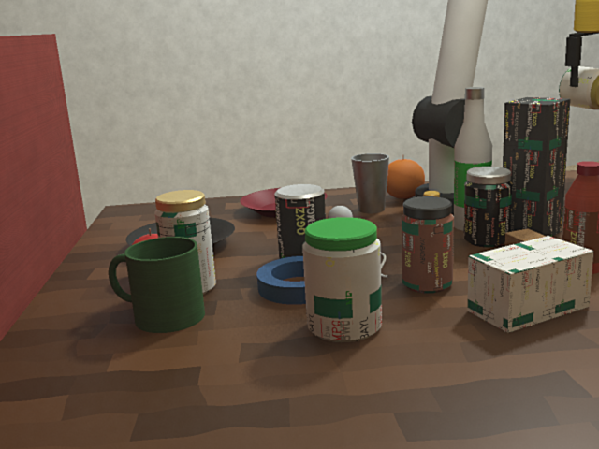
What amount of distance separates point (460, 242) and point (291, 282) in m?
0.325

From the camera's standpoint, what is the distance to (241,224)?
3.899ft

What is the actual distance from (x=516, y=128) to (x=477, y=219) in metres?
0.149

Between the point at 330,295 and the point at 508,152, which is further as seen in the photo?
the point at 508,152

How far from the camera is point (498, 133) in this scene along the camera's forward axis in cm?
382.4

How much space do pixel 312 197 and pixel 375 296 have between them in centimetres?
24.9

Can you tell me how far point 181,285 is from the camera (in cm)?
77.4

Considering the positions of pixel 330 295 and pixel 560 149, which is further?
pixel 560 149

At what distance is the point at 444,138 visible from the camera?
3.725 ft

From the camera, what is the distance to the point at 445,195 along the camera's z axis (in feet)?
3.845

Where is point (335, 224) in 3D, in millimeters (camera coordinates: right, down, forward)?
(41, 1, 742)

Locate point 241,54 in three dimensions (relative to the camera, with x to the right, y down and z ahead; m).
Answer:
(-0.280, -0.828, 3.171)

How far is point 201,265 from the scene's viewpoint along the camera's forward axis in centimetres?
87.1

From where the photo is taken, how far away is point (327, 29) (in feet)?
10.796

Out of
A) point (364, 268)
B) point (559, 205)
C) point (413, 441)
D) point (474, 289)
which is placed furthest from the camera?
point (559, 205)

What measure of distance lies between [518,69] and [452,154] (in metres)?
2.886

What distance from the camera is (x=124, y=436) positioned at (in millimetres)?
587
